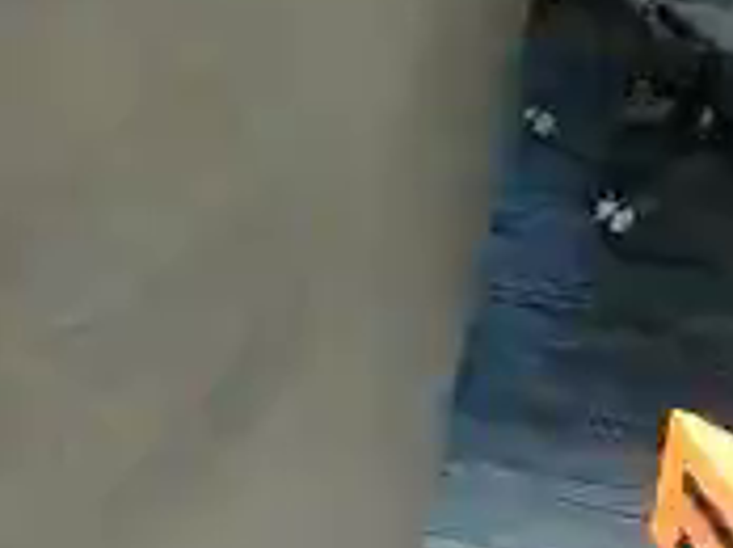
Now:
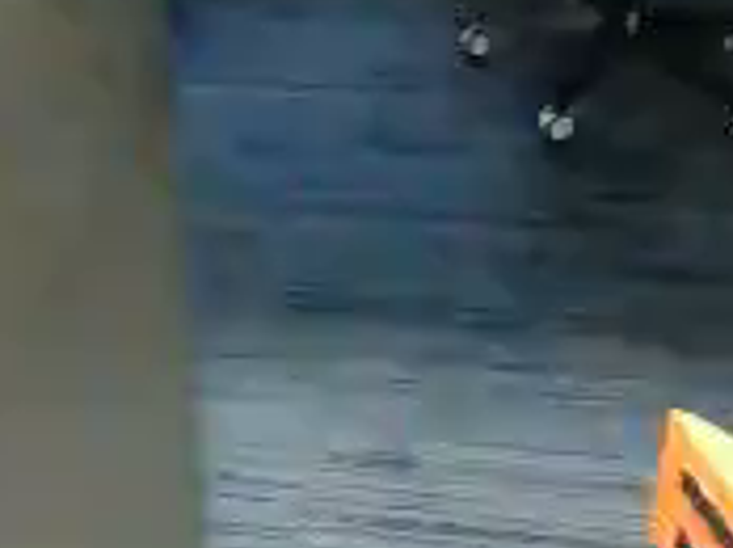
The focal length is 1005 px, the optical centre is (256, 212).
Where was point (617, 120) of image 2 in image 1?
[680, 219]
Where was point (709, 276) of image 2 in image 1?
out of view
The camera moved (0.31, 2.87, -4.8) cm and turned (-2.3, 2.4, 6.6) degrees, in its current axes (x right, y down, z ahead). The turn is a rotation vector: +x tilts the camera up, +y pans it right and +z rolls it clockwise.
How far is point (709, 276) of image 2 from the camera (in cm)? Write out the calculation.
Match in image 1: out of view, so can't triangulate
Estimated depth ~ 159.5 cm
